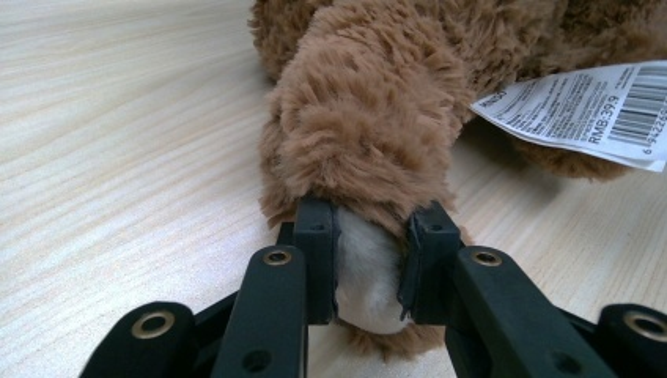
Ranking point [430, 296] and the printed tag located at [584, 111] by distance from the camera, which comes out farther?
printed tag located at [584, 111]

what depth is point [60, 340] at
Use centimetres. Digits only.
9.9

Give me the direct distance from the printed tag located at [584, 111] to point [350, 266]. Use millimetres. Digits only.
124

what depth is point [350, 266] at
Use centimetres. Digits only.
8.3

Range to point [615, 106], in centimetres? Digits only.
12.9

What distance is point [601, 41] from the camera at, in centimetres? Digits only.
14.9

